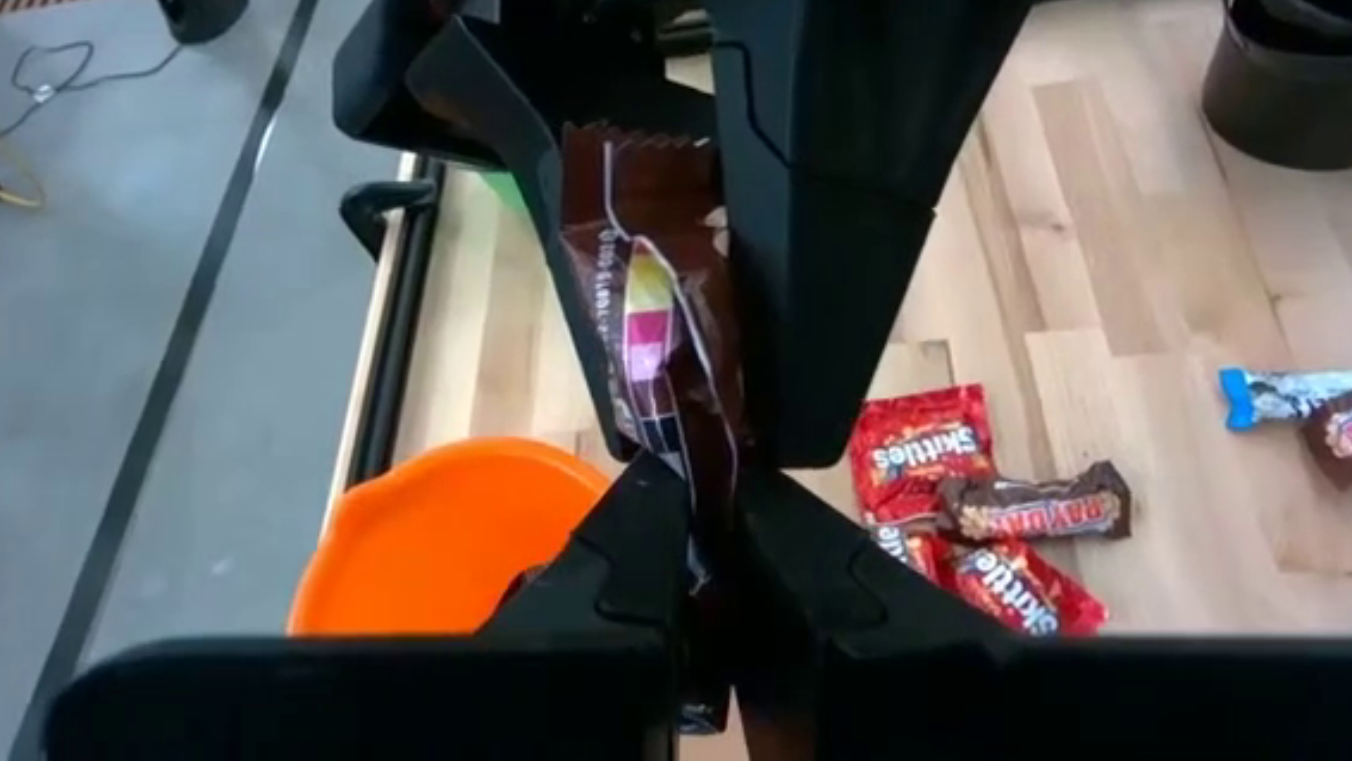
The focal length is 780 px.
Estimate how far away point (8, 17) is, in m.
2.680
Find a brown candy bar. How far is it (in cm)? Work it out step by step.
Location: (1000, 509)
Edges: (943, 503), (1129, 499)
Apparent span = √((1129 − 943)² + (503 − 499)²) = 186 px
Real span ≈ 9.1 cm
Distance = focal length × real span / apparent span = 780 × 9.1 / 186 = 38.2 cm
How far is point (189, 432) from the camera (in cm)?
163.7
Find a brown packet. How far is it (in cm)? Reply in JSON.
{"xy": [640, 208], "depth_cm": 10.1}
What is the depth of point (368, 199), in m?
0.593
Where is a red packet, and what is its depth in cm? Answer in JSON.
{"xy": [1007, 580], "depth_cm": 37.9}
